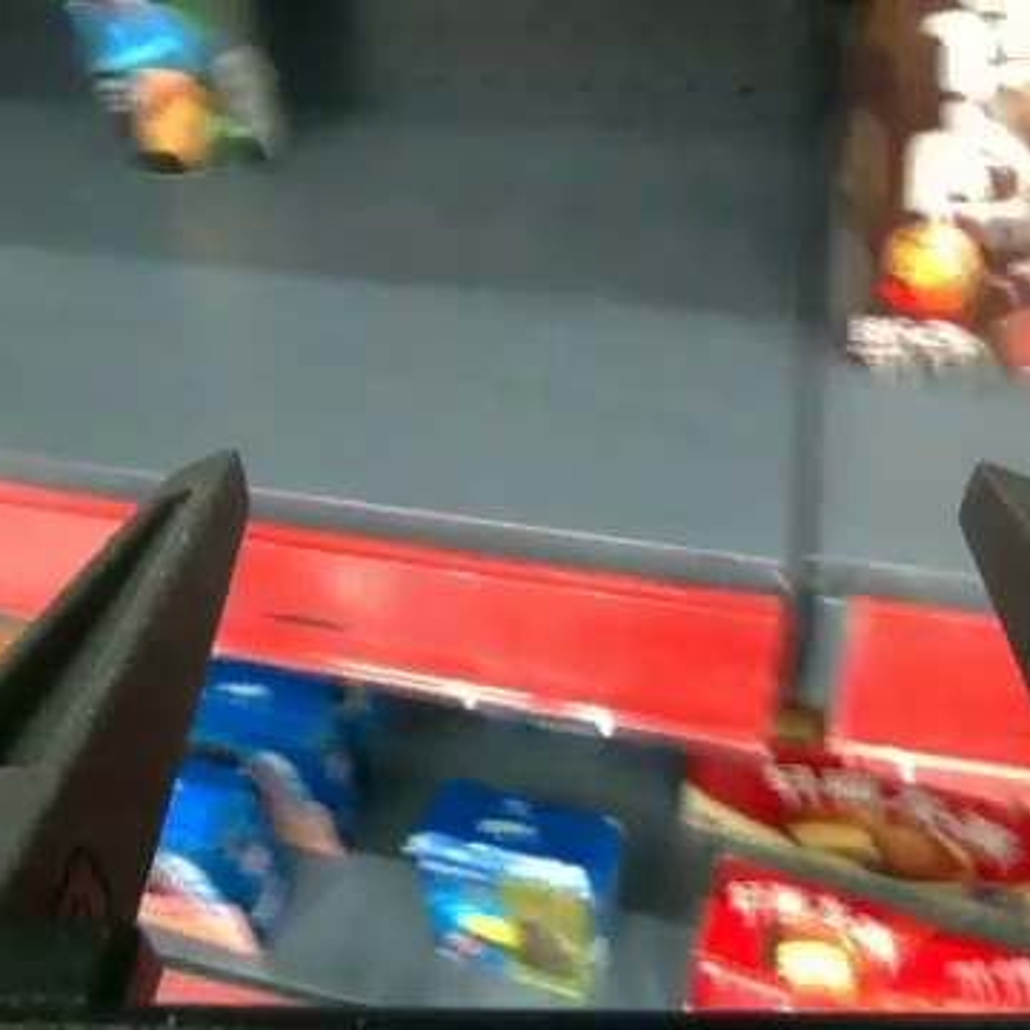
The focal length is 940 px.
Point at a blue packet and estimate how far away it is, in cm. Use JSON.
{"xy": [513, 856], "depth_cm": 46.1}
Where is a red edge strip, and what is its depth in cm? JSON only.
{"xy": [602, 648], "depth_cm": 24.7}
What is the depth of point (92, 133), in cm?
46.6
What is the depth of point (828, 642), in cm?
23.8
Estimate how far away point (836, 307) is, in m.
0.322
